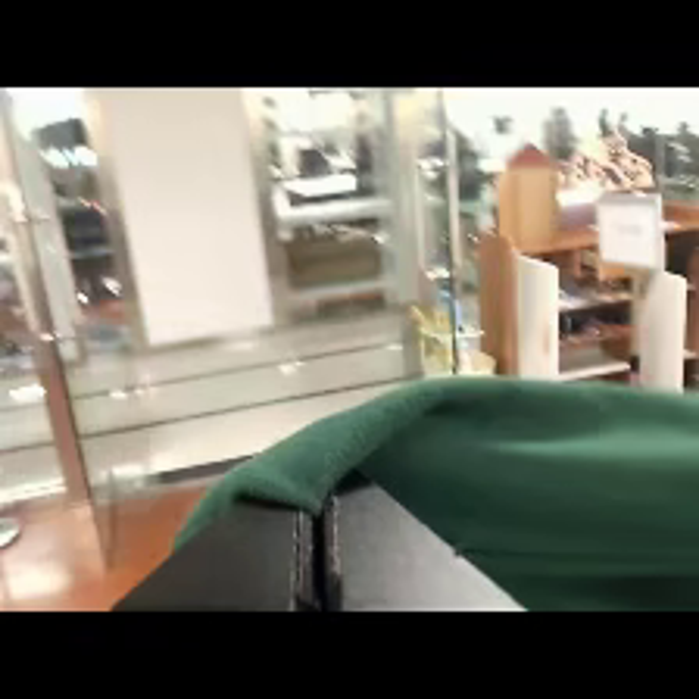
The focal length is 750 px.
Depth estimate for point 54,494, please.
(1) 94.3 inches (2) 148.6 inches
(1) 94.3 inches

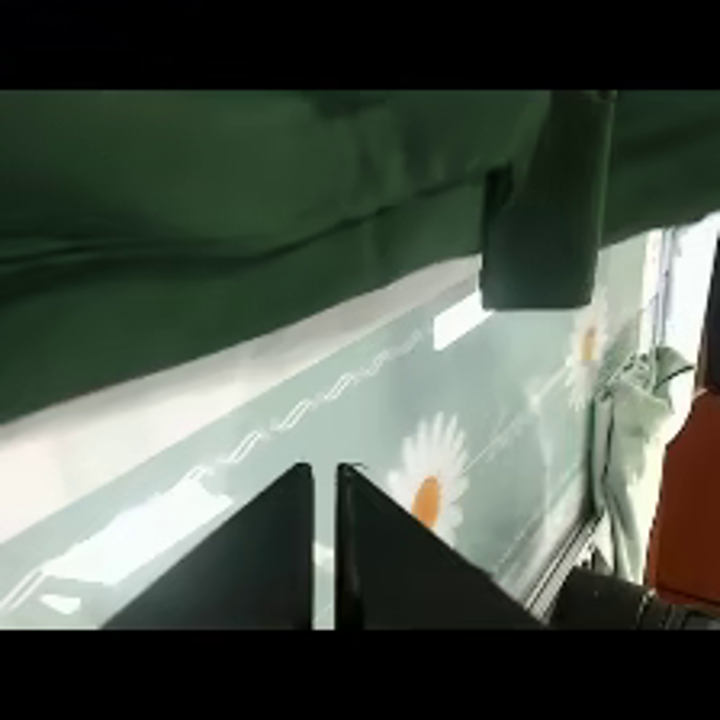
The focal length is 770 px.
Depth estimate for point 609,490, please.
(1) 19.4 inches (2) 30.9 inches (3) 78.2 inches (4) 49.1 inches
(2) 30.9 inches

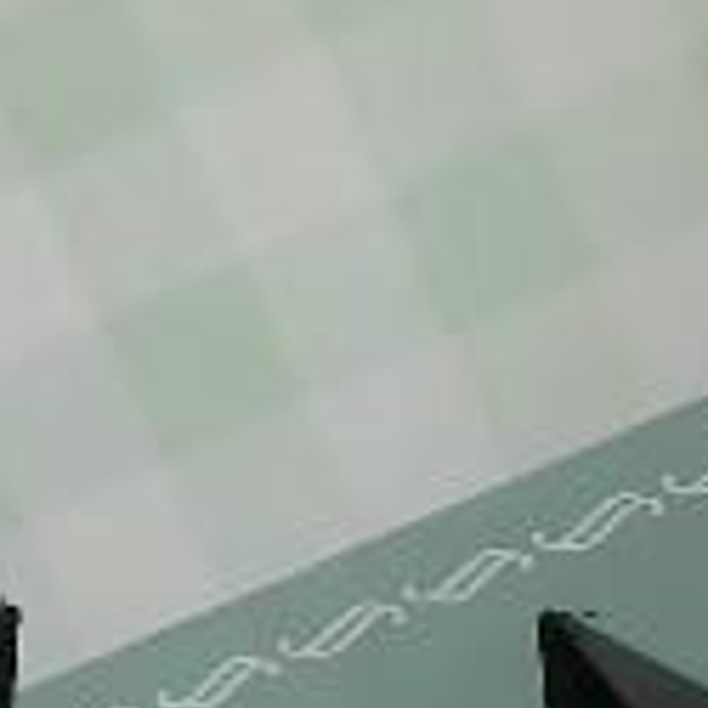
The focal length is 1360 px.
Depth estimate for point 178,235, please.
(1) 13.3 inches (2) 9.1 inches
(1) 13.3 inches

